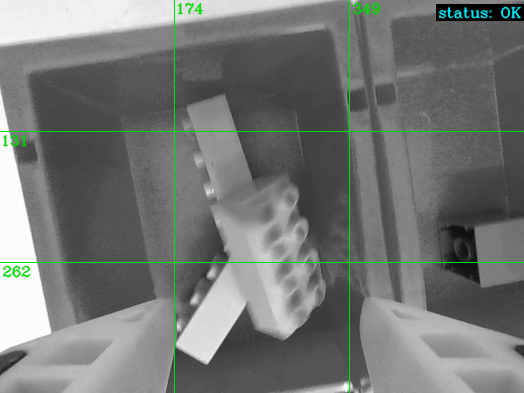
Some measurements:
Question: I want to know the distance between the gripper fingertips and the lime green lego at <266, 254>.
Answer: 3.7 centimeters

